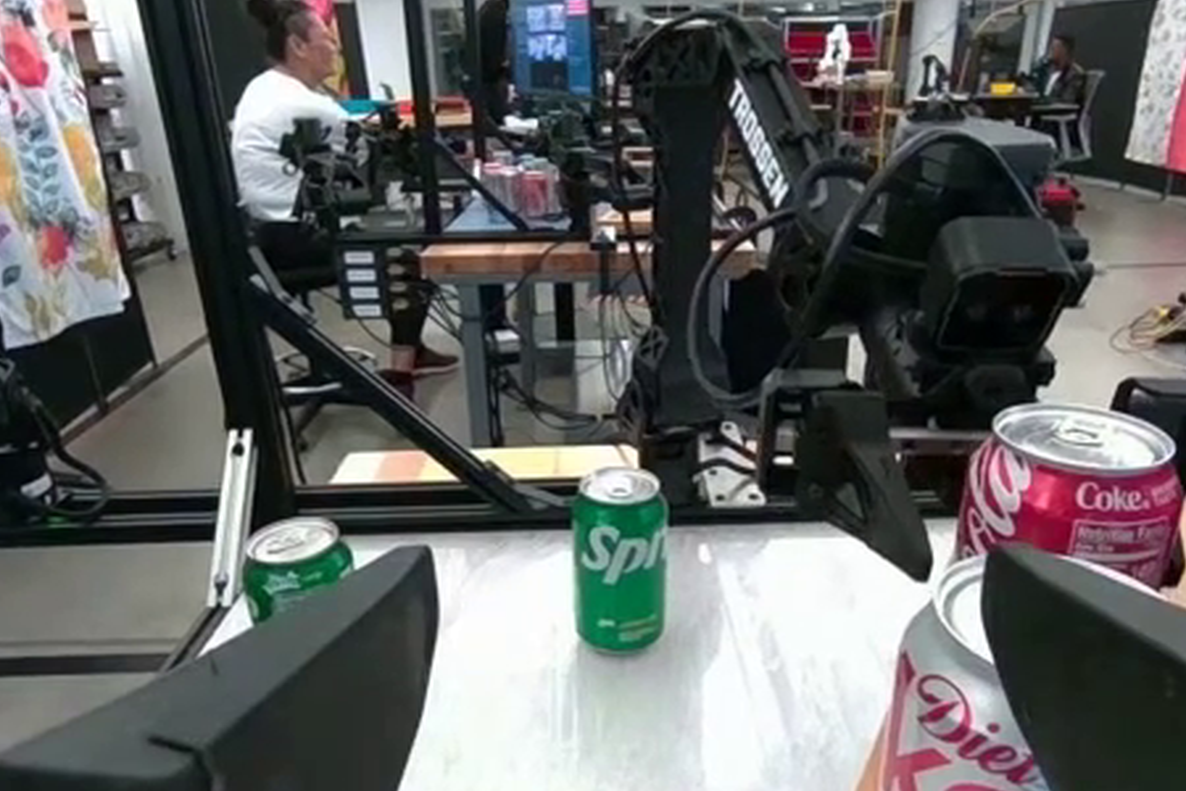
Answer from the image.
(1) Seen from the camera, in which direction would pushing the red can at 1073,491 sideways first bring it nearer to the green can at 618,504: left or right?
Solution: left
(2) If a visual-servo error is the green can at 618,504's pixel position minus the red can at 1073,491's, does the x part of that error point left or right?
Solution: left
